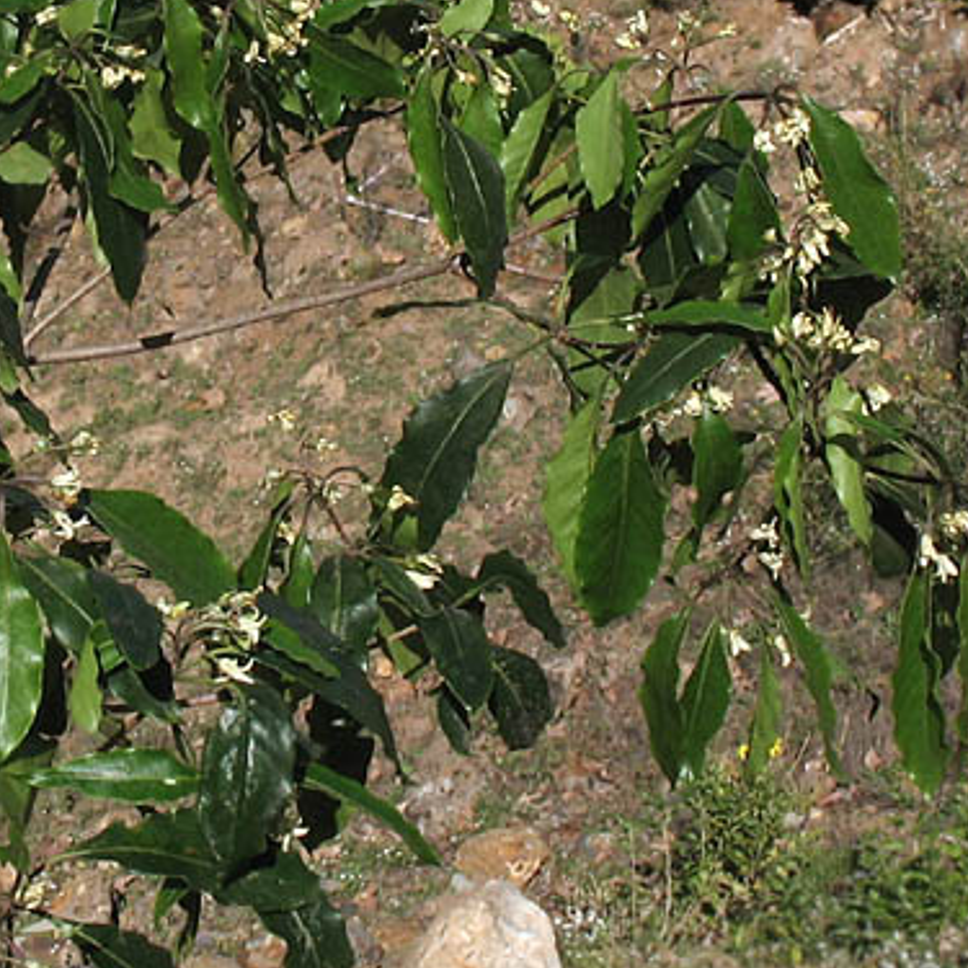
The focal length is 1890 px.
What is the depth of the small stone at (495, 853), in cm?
510.9
